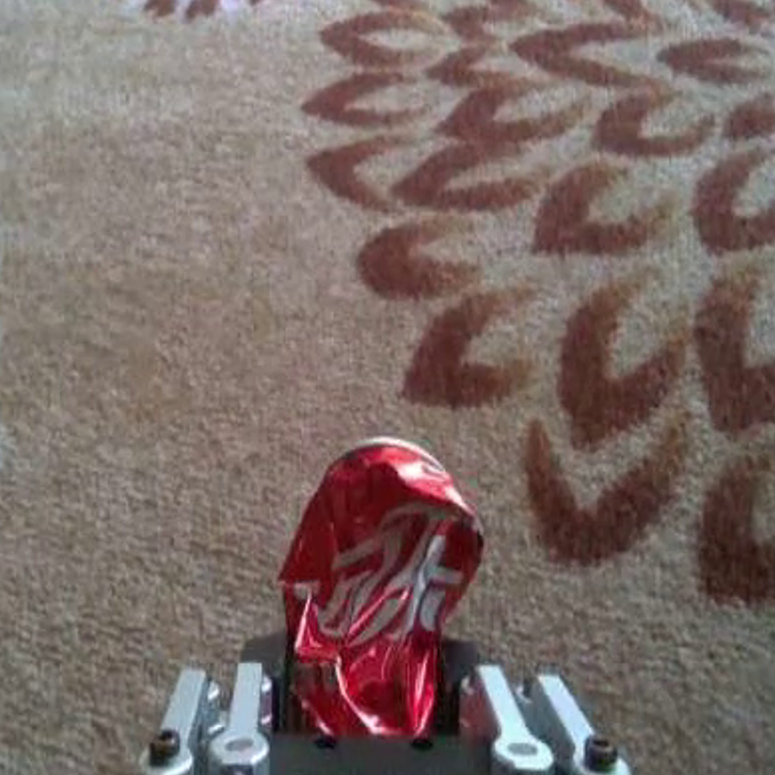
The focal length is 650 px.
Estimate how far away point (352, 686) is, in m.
0.17
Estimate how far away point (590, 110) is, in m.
0.35
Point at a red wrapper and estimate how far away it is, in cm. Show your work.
Position in the image: (376, 582)
Edge pixels: (284, 565), (449, 613)
Size in the image = sqrt((449 - 284)^2 + (613 - 565)^2) = 172 px
Physical size: about 4.6 cm
Depth = focal length * physical size / size in the image = 650 * 4.6 / 172 = 17.4 cm
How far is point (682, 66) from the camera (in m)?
0.36
